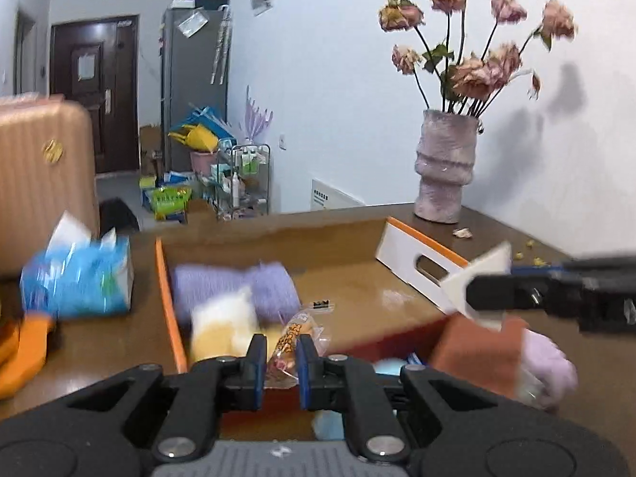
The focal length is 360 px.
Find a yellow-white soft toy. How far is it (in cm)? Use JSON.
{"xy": [219, 326], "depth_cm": 27.9}
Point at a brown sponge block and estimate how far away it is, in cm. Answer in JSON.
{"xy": [473, 355], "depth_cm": 23.5}
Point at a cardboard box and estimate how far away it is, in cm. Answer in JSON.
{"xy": [413, 265], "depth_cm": 45.8}
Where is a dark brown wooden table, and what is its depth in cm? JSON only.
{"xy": [103, 352], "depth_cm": 31.6}
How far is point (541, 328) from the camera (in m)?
0.372
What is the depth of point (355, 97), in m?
1.296
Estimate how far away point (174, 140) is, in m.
2.790
